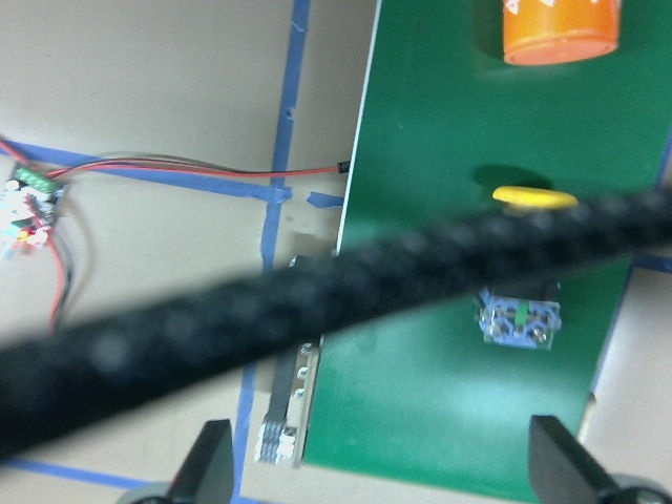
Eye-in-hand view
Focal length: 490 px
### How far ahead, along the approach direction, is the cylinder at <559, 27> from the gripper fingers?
Roughly 6.2 cm.

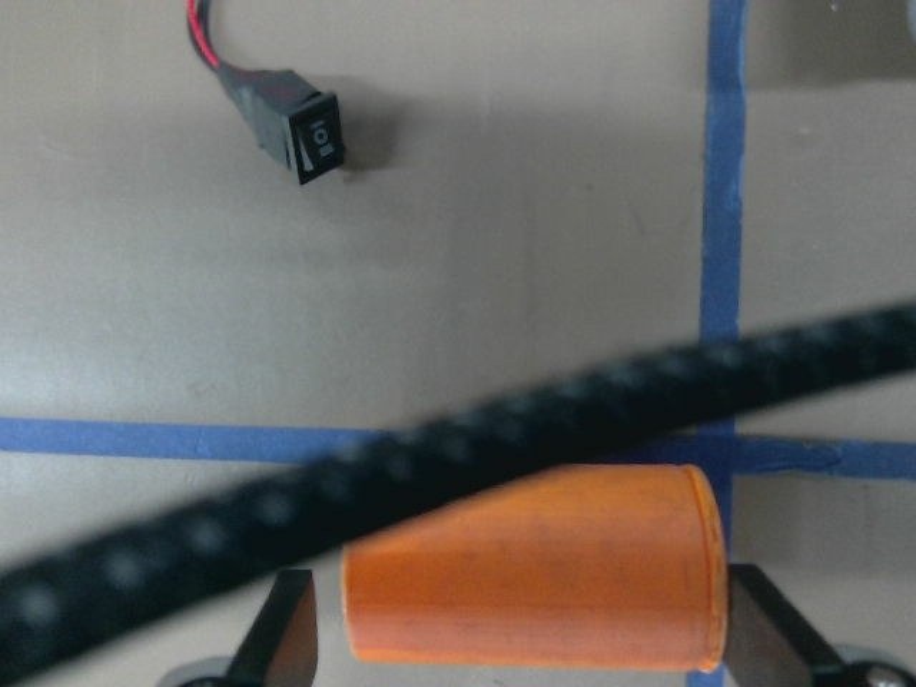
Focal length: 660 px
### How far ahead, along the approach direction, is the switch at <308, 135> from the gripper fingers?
Roughly 1.4 cm.

